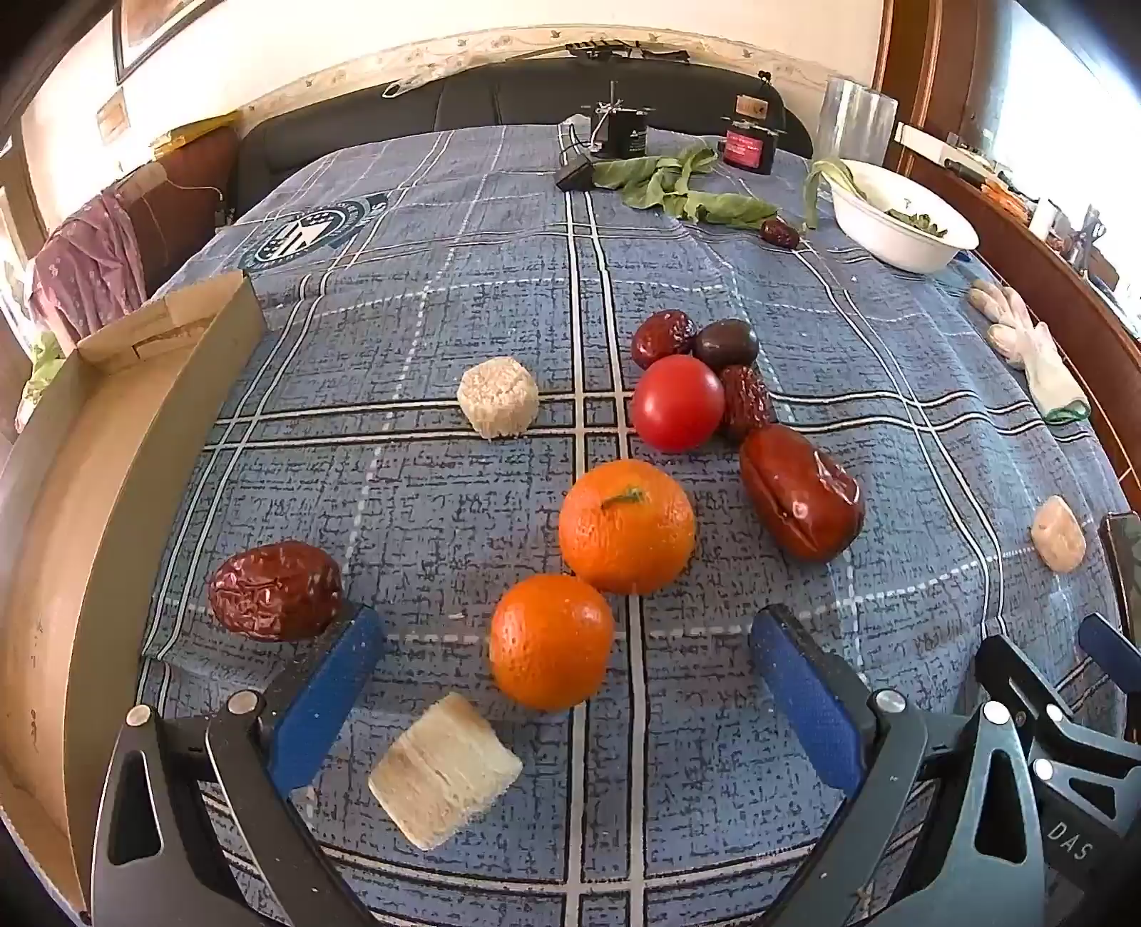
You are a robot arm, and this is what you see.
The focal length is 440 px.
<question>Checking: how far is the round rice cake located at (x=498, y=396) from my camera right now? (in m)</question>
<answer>Maybe 0.139 meters.</answer>
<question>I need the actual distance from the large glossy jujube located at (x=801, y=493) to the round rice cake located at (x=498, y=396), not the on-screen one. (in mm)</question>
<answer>They're about 97 millimeters apart.</answer>
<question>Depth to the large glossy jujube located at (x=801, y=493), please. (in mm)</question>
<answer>Estimated at 110 millimeters.</answer>
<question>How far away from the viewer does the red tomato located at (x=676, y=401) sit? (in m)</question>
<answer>Maybe 0.130 meters.</answer>
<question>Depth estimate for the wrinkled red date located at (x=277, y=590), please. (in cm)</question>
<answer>9.4 centimeters, roughly.</answer>
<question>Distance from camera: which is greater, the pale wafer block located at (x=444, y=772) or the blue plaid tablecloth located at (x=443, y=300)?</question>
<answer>It would be the blue plaid tablecloth.</answer>
